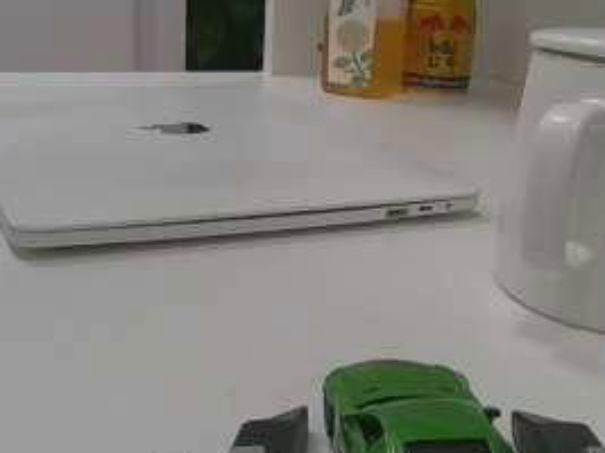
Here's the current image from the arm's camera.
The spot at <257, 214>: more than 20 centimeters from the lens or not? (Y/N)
Y
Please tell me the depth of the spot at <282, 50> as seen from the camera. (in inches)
33.9
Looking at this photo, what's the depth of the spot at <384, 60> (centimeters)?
73.9
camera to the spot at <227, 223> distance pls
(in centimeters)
38.2
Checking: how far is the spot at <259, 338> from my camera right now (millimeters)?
269
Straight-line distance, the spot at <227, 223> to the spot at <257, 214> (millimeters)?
15
